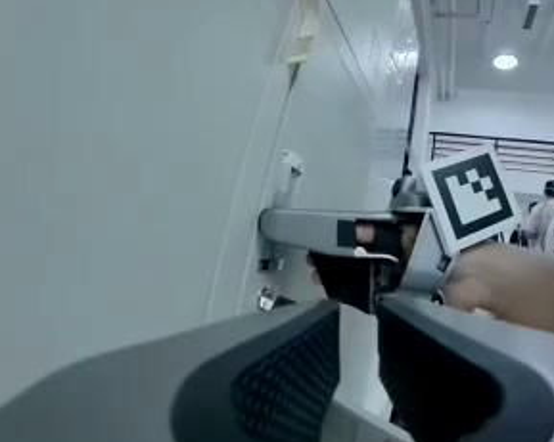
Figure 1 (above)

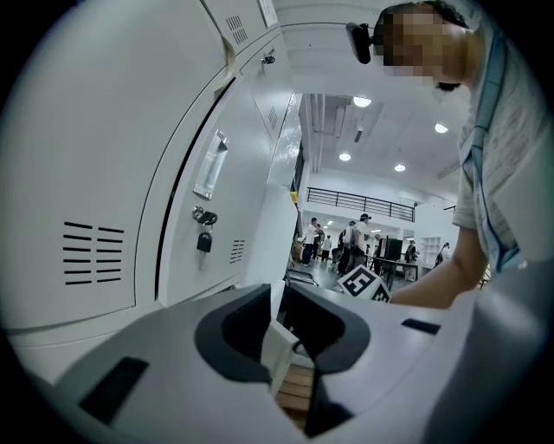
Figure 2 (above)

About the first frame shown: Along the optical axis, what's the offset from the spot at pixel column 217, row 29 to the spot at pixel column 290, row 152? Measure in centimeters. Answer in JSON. {"estimate_cm": 9.8}
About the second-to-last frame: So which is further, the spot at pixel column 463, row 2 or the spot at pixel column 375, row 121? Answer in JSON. {"estimate": "spot at pixel column 463, row 2"}
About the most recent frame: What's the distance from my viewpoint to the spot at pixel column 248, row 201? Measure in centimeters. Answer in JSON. {"estimate_cm": 34.4}
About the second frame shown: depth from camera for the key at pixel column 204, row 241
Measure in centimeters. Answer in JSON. {"estimate_cm": 15.7}
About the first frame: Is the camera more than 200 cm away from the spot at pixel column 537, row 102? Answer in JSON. {"estimate": true}
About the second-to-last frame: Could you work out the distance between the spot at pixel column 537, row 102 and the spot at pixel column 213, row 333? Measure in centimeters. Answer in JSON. {"estimate_cm": 650.5}
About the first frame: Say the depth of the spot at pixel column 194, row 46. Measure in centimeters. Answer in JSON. {"estimate_cm": 14.4}
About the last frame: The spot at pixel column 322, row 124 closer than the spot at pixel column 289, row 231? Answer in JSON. {"estimate": false}
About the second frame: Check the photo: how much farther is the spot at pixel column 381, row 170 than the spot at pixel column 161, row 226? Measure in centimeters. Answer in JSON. {"estimate_cm": 431.5}
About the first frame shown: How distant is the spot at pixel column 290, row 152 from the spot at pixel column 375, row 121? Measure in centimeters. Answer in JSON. {"estimate_cm": 28.9}
